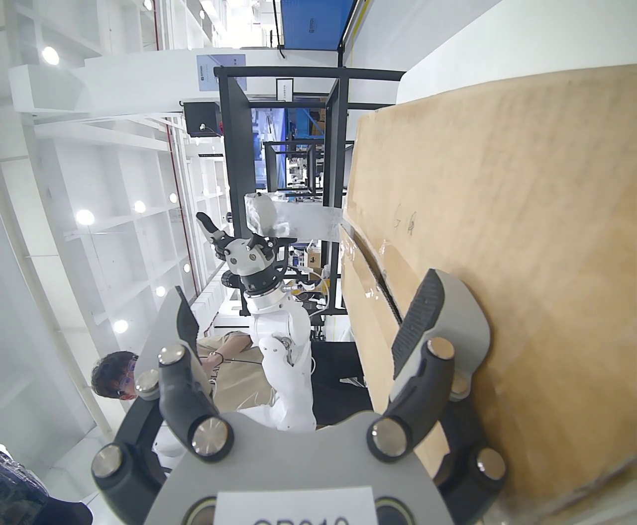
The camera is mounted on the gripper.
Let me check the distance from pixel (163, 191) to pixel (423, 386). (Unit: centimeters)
558.4 cm.
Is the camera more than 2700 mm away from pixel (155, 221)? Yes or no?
Yes.
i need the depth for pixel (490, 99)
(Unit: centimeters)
7.6 cm.
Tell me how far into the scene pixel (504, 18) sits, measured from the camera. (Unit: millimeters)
230 mm.
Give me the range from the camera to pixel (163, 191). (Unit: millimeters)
4601 mm.
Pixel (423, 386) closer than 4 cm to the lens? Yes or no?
No.
